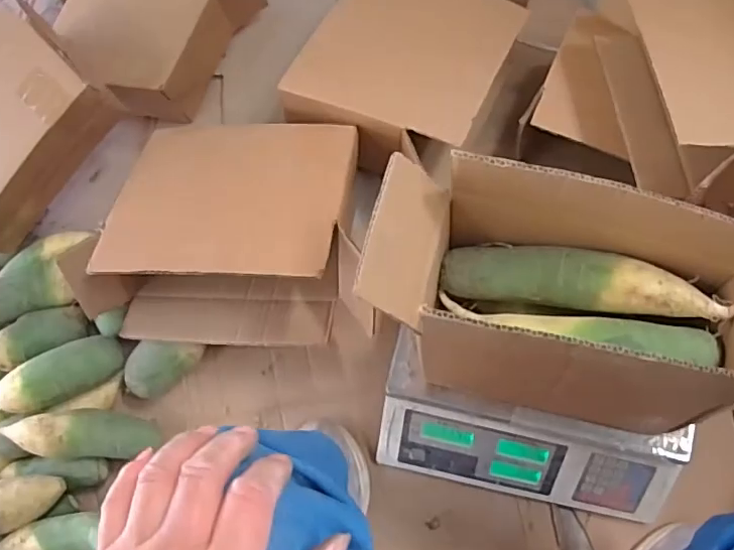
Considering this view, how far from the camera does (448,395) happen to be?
0.622 meters

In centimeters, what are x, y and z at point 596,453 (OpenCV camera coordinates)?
(24.4, 18.7, 61.0)

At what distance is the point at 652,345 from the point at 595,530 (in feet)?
0.997

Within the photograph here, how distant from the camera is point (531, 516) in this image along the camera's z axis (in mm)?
660

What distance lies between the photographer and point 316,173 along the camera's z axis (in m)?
0.659

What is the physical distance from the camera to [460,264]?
0.553 metres

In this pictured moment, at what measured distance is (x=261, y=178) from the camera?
65.5 centimetres

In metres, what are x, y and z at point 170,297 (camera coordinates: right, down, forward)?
(-0.234, 0.019, 0.716)

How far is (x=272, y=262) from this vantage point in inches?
23.04

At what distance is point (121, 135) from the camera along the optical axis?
88.7 centimetres

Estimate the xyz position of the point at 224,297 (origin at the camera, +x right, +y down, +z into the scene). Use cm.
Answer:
(-16.7, 2.2, 71.9)

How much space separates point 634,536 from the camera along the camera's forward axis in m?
0.635

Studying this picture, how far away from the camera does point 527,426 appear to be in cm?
60.9
